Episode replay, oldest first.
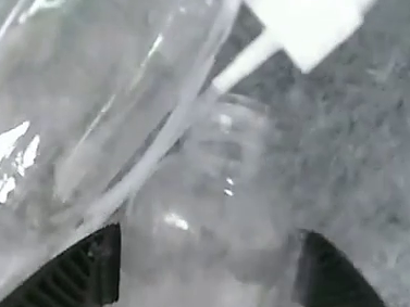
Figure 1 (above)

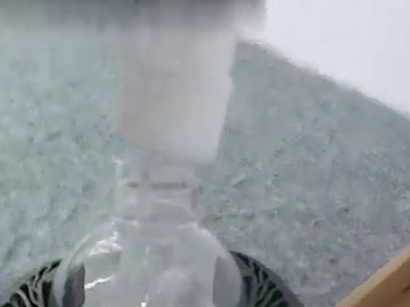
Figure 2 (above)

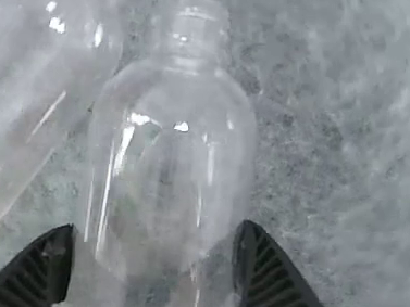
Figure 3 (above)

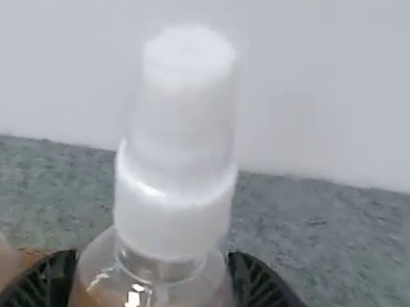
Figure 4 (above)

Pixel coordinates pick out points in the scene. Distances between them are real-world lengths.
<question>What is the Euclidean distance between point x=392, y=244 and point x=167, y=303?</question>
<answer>Best guess: 287 mm.</answer>
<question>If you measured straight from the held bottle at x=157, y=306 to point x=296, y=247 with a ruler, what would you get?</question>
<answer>They're about 244 mm apart.</answer>
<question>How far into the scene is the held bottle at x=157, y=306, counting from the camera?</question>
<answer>Roughly 112 mm from the viewpoint.</answer>
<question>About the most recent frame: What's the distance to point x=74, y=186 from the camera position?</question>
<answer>Maybe 365 mm.</answer>
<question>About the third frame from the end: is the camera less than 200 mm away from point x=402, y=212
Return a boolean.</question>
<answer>false</answer>
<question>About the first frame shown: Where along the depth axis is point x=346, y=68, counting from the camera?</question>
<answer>The camera is 140 mm from point x=346, y=68.</answer>
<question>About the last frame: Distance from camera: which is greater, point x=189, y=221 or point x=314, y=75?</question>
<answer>Point x=314, y=75 is further away.</answer>
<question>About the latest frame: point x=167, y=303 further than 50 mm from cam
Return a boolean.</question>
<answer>true</answer>
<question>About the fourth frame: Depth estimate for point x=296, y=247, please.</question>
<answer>Roughly 342 mm from the viewpoint.</answer>
